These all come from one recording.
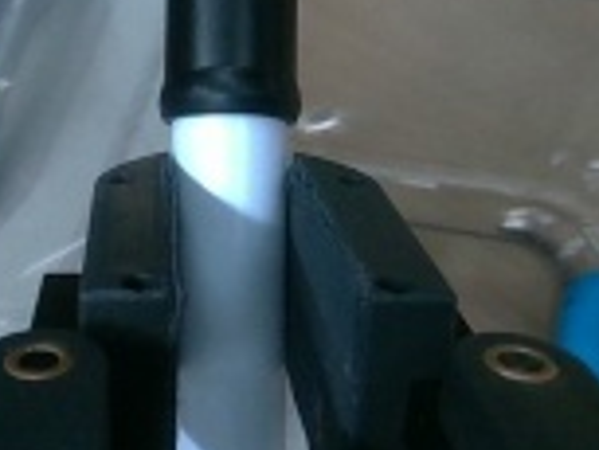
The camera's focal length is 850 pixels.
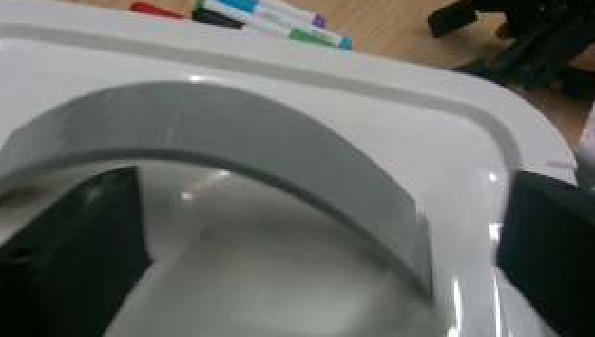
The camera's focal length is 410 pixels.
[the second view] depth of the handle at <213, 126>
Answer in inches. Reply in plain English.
The depth of the handle at <213, 126> is 3.8 inches.
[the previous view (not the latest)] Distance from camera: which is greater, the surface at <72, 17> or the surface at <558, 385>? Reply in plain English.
Comparing the surface at <558, 385> and the surface at <72, 17>, the more distant object is the surface at <72, 17>.
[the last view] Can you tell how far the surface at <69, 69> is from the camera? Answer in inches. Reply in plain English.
The z-distance from the camera to the surface at <69, 69> is 6.1 inches.
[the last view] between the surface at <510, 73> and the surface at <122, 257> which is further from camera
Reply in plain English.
Between the surface at <510, 73> and the surface at <122, 257>, the more distant from the lens is the surface at <510, 73>.
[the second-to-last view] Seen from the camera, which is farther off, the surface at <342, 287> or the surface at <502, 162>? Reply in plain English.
Of the surface at <342, 287> and the surface at <502, 162>, the more remote from the camera is the surface at <502, 162>.
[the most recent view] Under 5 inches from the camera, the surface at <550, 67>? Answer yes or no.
no
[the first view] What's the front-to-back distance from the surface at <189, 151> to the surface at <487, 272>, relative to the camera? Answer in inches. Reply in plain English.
Along the optical axis, the surface at <487, 272> is offset behind the surface at <189, 151> by 6.6 inches.
